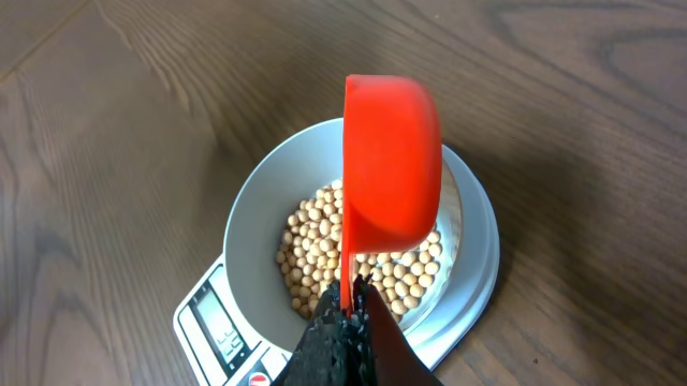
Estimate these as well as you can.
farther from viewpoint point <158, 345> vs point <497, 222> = point <158, 345>
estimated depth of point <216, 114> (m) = 0.368
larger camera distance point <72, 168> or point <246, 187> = point <72, 168>
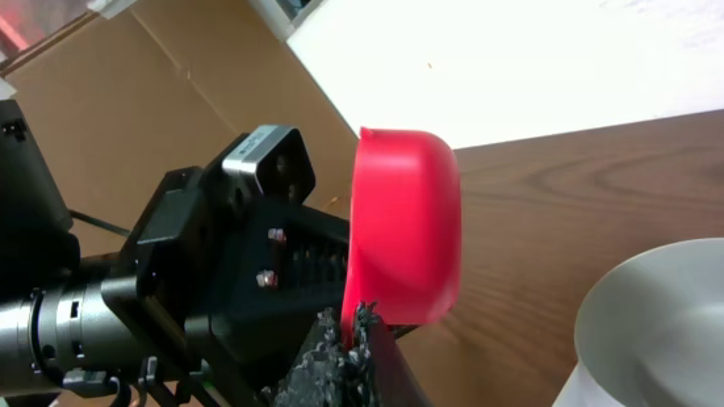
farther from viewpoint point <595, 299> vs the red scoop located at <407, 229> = point <595, 299>
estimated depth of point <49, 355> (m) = 0.153
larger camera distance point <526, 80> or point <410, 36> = point <410, 36>
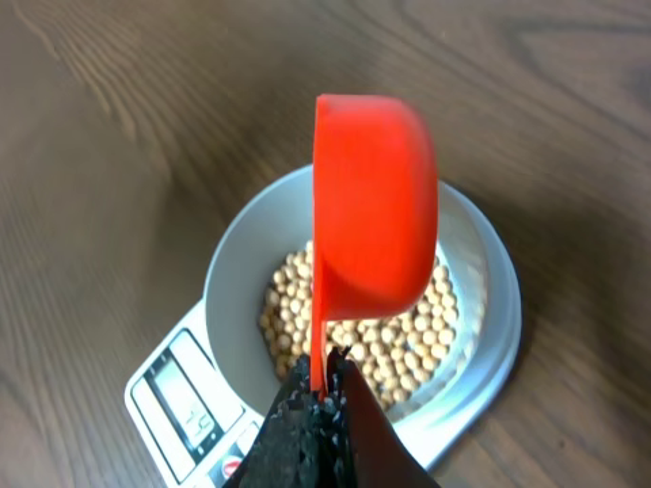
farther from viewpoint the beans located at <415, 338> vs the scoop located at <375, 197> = beans
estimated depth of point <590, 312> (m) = 0.221
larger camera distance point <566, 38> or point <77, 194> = point <77, 194>
